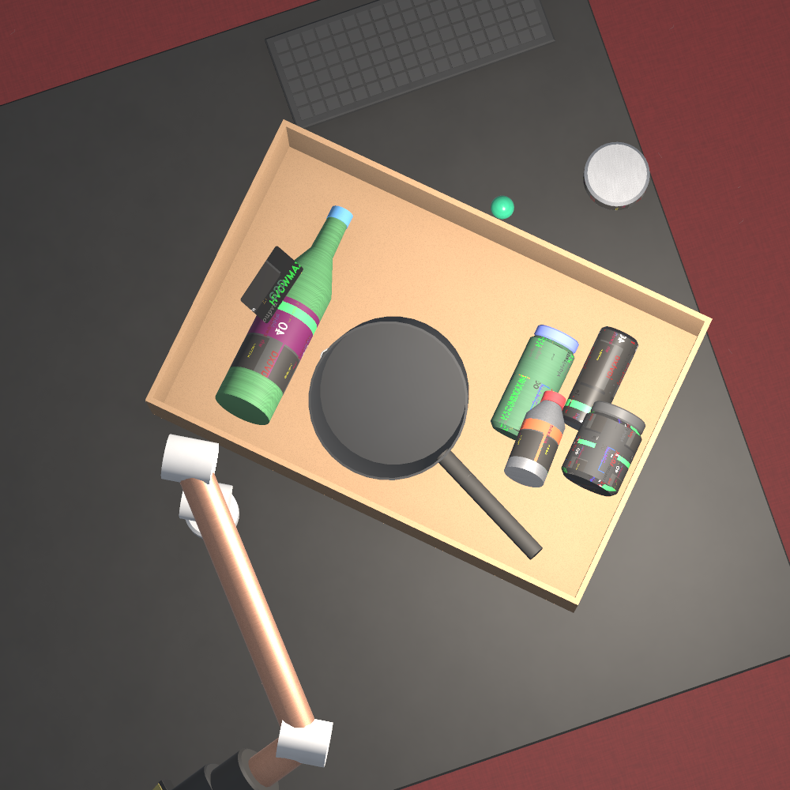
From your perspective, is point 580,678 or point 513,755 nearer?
point 580,678

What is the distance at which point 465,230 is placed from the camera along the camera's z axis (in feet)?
14.37

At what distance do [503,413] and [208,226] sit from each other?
1.517 ft

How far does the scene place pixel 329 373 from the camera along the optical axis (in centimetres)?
431.9

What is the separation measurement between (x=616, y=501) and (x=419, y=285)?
14.92 inches

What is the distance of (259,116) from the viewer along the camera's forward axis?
4.41 m

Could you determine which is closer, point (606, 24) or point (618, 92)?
point (618, 92)

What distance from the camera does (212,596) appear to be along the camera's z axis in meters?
4.32

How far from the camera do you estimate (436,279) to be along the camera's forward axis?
172.03 inches

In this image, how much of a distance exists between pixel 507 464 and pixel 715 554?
308 mm

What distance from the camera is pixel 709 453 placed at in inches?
170.75

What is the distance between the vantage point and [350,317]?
14.314 ft

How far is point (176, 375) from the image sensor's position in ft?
14.27

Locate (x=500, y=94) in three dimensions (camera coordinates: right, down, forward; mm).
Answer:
(138, -393, 4408)

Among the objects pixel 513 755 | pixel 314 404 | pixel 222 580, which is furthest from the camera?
pixel 513 755

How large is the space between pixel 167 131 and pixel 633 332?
66.3 centimetres

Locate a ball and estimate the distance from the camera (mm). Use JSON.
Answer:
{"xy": [502, 207], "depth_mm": 4355}

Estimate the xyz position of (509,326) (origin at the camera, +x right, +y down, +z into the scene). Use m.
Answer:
(0.149, -0.088, 4.360)
